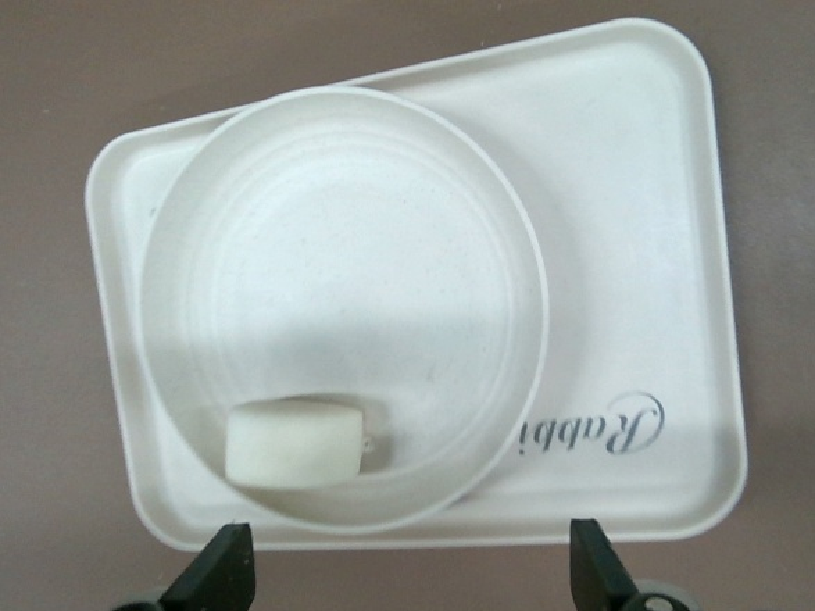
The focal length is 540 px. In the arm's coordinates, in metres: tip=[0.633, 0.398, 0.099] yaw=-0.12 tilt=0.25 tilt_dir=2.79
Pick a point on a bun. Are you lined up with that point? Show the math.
Bun: at (293, 443)
Where the gripper would land: (470, 449)
Gap right in the picture ≈ -0.078 m
Gap up in the picture ≈ 0.005 m
Picture right, in the arm's axes = (cos(yaw), sin(yaw)) = (cos(-0.12), sin(-0.12)) = (0.993, -0.120)
Picture up, in the arm's axes = (-sin(yaw), cos(yaw)) = (0.120, 0.993)
Move = gap right × picture right + gap up × picture up = -0.078 × (0.993, -0.120) + 0.005 × (0.120, 0.993) = (-0.077, 0.014) m
New position = tip + move = (0.633, 0.398) + (-0.077, 0.014) = (0.556, 0.412) m
Length of the move = √((-0.077)² + 0.014²) = 0.078 m
Lined up (within 0.02 m)? 0.078 ≥ 0.02, so no
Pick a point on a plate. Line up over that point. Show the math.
Plate: at (342, 279)
Where the gripper would land: (470, 449)
Gap right in the picture ≈ -0.062 m
Gap up in the picture ≈ 0.081 m
Picture right, in the arm's axes = (cos(yaw), sin(yaw)) = (cos(-0.12), sin(-0.12)) = (0.993, -0.120)
Picture up, in the arm's axes = (-sin(yaw), cos(yaw)) = (0.120, 0.993)
Move = gap right × picture right + gap up × picture up = -0.062 × (0.993, -0.120) + 0.081 × (0.120, 0.993) = (-0.052, 0.088) m
New position = tip + move = (0.633, 0.398) + (-0.052, 0.088) = (0.581, 0.486) m
Length of the move = √((-0.052)² + 0.088²) = 0.102 m
Lined up already (within 0.02 m)? 0.102 ≥ 0.02, so no
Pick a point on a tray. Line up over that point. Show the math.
Tray: at (654, 208)
Where the gripper would land: (470, 449)
Gap right in the picture ≈ 0.081 m
Gap up in the picture ≈ 0.110 m
Picture right, in the arm's axes = (cos(yaw), sin(yaw)) = (cos(-0.12), sin(-0.12)) = (0.993, -0.120)
Picture up, in the arm's axes = (-sin(yaw), cos(yaw)) = (0.120, 0.993)
Move = gap right × picture right + gap up × picture up = 0.081 × (0.993, -0.120) + 0.110 × (0.120, 0.993) = (0.094, 0.100) m
New position = tip + move = (0.633, 0.398) + (0.094, 0.100) = (0.727, 0.498) m
Length of the move = √(0.094² + 0.100²) = 0.137 m
Lined up already (within 0.02 m)? 0.137 ≥ 0.02, so no
